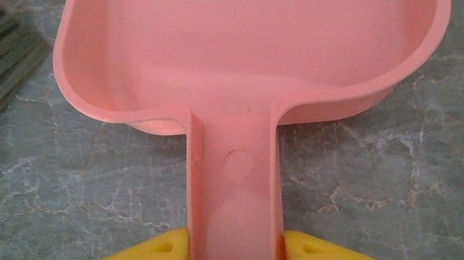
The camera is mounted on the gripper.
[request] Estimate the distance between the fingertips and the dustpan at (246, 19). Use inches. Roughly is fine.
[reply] Around 4 inches to the dustpan at (246, 19).
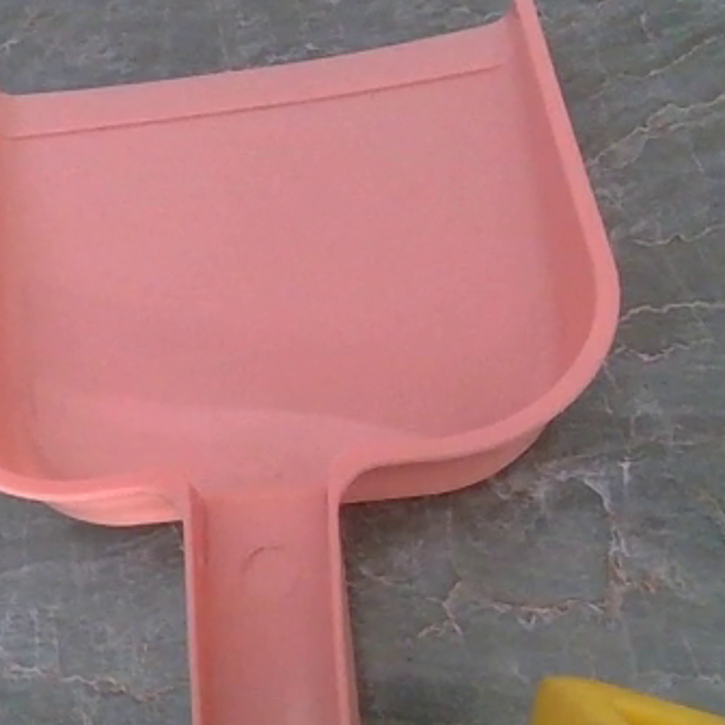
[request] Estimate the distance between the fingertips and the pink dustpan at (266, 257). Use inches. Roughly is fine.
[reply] Around 5 inches to the pink dustpan at (266, 257).
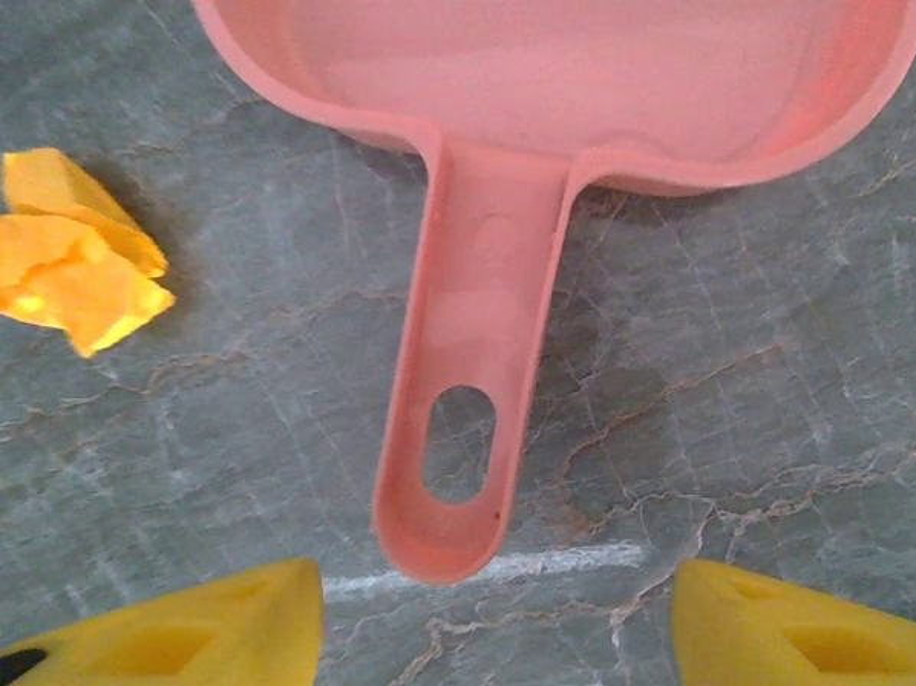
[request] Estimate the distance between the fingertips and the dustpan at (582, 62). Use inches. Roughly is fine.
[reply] Around 4 inches to the dustpan at (582, 62).
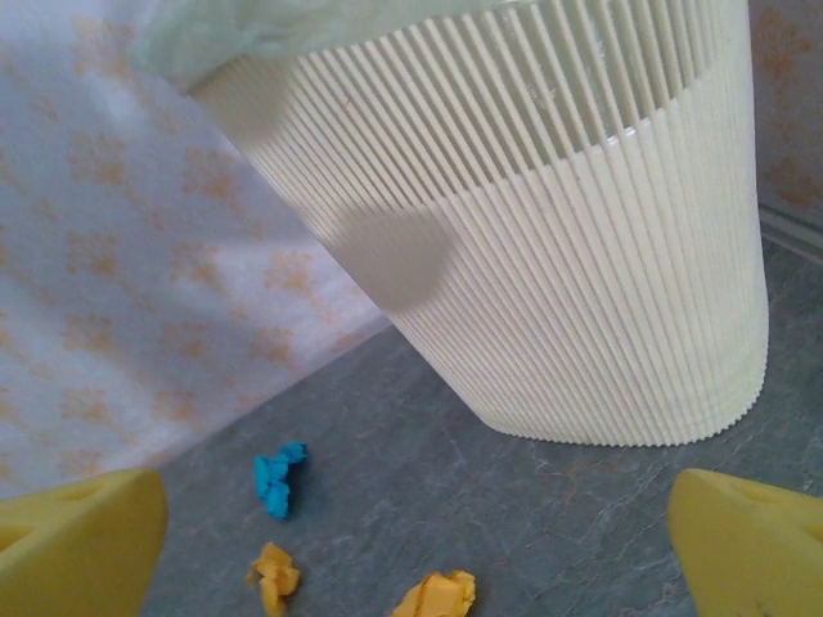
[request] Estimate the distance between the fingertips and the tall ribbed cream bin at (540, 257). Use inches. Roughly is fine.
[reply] Around 5 inches to the tall ribbed cream bin at (540, 257).
